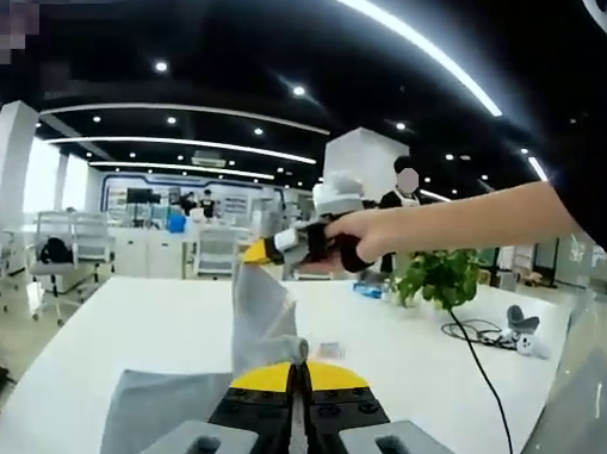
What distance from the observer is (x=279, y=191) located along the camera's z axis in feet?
18.415

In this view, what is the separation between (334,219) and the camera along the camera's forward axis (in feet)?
1.075

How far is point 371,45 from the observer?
2192 mm

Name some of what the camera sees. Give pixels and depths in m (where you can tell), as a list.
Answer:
- grey towel [255,322]
- white table [150,316]: 0.609 m
- potted plant [441,280]: 0.800 m
- black cable [478,369]

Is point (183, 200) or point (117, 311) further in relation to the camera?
point (183, 200)

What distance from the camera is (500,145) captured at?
3290mm

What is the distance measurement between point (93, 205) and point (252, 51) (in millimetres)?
5417

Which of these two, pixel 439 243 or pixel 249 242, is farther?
pixel 249 242

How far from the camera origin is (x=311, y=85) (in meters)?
3.100

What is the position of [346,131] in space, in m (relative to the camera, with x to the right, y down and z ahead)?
(0.754, -1.715, 4.264)

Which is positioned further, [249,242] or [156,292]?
[249,242]

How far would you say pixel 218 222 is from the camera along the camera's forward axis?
11.265ft

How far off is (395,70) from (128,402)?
344.9cm

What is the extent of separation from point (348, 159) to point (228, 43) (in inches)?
101.07

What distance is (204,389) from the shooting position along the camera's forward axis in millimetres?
353

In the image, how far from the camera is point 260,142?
521.7 cm

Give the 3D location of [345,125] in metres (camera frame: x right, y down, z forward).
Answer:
(0.706, -1.758, 4.088)

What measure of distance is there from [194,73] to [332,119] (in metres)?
2.296
